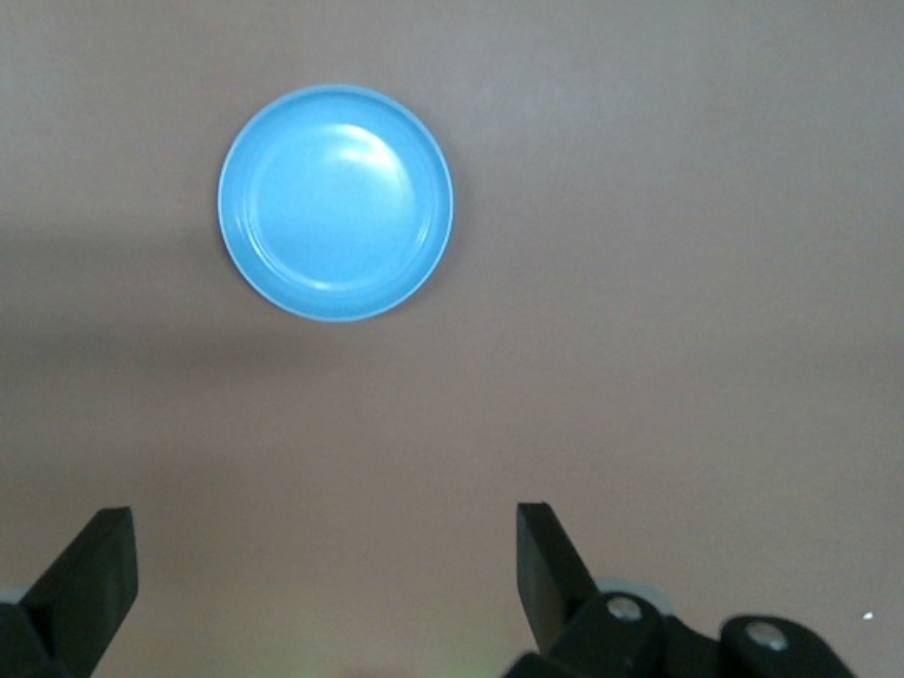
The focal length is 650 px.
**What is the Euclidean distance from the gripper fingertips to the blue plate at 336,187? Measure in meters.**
0.421 metres

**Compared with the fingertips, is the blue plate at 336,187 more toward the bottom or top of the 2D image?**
top

